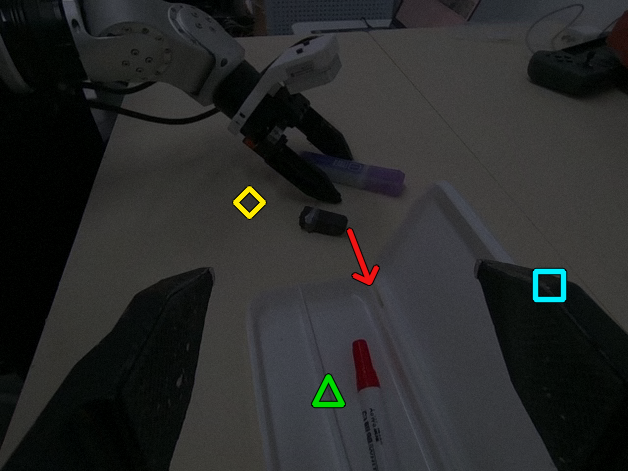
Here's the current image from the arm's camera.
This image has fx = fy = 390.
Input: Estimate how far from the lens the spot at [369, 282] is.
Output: About 29.1cm.
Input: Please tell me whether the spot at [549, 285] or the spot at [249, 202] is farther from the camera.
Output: The spot at [249, 202].
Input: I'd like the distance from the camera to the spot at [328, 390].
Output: About 22.9cm.
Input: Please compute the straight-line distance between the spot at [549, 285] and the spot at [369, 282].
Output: About 21.7cm.
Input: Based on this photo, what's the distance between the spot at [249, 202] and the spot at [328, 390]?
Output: About 18.3cm.
